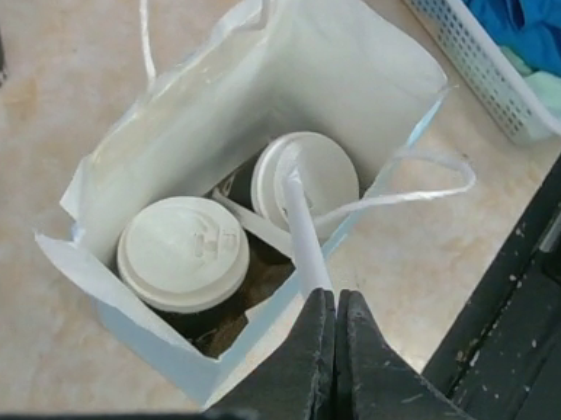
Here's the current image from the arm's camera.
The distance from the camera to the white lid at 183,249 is 0.434 meters.
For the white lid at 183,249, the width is 0.087 meters.
